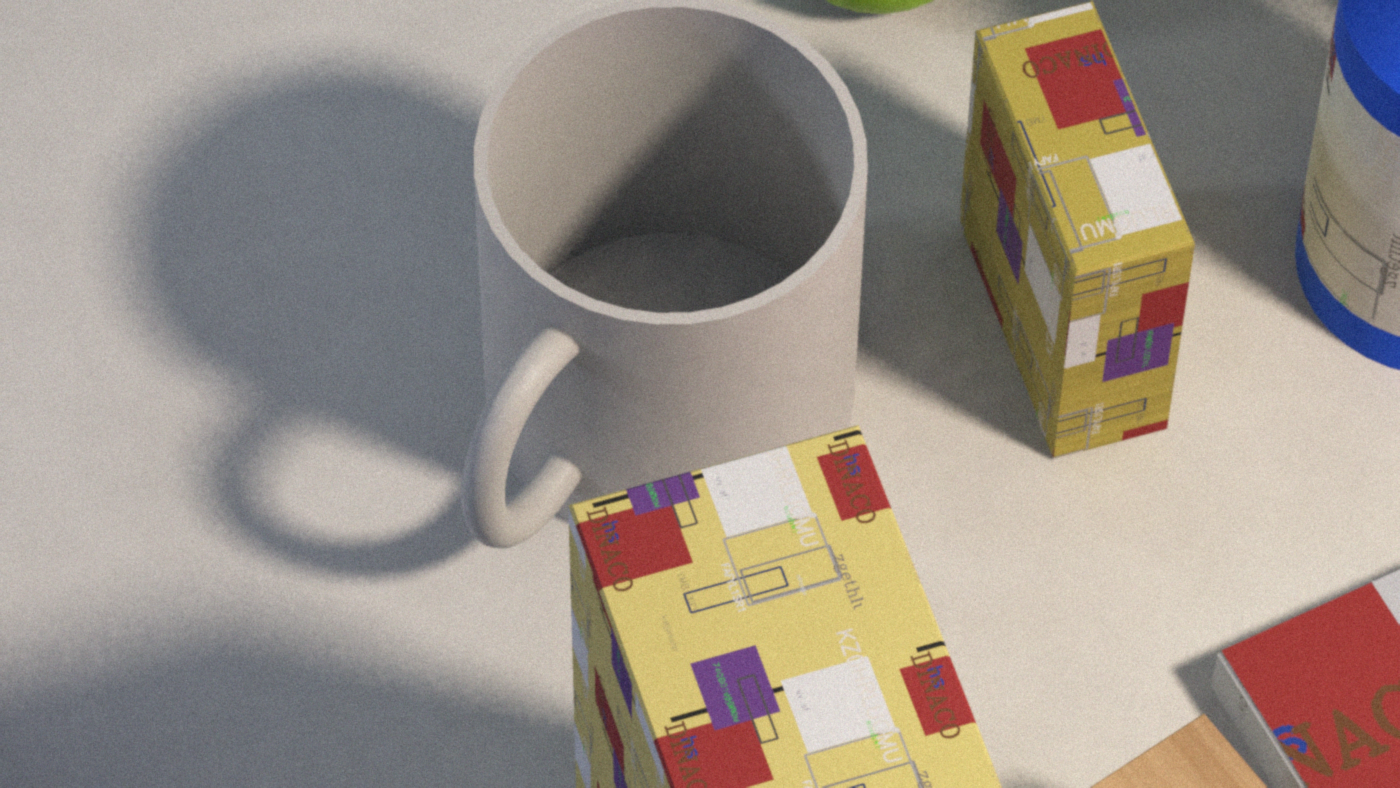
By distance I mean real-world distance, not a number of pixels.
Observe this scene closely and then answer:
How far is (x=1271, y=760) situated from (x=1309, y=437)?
94 millimetres

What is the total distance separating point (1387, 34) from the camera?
1262 mm

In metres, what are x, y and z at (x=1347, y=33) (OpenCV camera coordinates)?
(0.148, -0.083, 1.273)

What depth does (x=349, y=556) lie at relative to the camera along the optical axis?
132.4 cm

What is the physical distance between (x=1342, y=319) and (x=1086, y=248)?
10.5 cm

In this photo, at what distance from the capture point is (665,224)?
1.364 m

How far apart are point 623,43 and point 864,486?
192 mm

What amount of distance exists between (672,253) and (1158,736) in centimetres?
17.4

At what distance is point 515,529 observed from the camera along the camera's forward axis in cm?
128.5

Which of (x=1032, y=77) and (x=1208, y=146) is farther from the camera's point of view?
(x=1208, y=146)

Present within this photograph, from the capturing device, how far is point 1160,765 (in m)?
1.228

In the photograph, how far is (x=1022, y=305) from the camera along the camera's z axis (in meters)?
1.328

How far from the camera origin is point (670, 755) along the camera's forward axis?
1.107m

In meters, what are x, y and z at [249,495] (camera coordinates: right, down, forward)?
(-0.108, 0.024, 1.332)

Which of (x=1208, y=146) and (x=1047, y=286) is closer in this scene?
(x=1047, y=286)

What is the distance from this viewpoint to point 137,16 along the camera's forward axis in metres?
1.405
